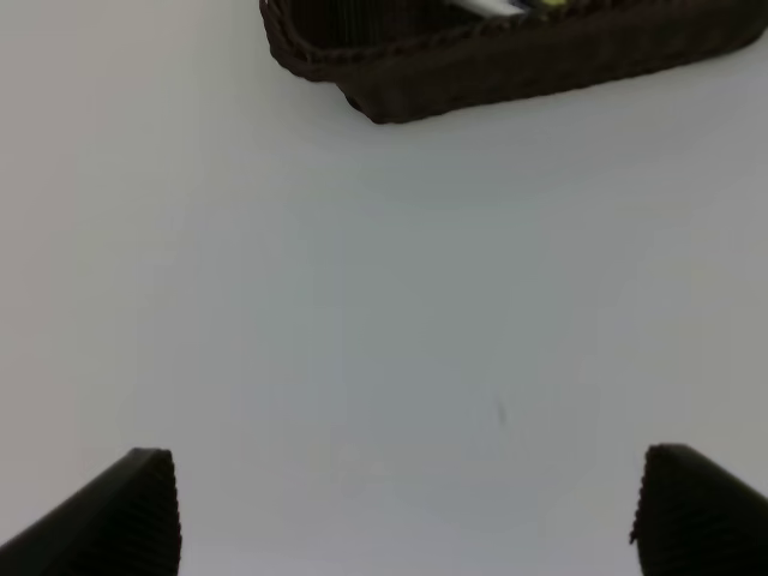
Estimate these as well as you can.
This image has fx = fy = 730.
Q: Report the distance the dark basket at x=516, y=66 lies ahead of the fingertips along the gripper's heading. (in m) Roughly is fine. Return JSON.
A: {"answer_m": 0.32}
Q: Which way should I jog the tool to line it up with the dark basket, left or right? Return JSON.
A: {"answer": "right"}
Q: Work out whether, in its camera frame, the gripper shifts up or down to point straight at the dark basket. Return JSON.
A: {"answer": "up"}
